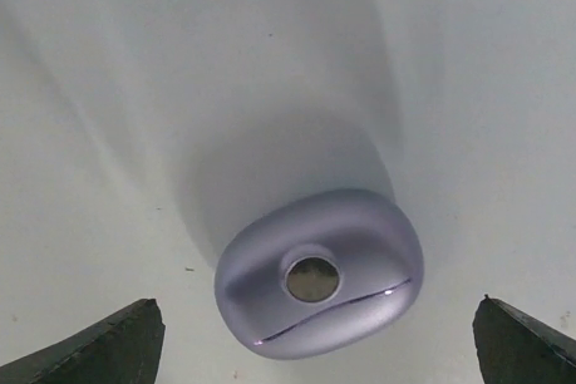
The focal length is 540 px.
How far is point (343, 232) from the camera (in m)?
0.155
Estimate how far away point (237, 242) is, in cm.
16.0
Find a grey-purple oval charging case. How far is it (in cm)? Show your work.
Pixel: (346, 229)
Endpoints: (221, 313), (415, 235)
Span in the image = √((415 − 221)² + (313 − 235)²) = 209 px
Real span ≈ 6.2 cm
Depth = focal length × real span ÷ span in the image = 540 × 6.2 ÷ 209 = 16.0 cm
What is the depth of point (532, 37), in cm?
15.2
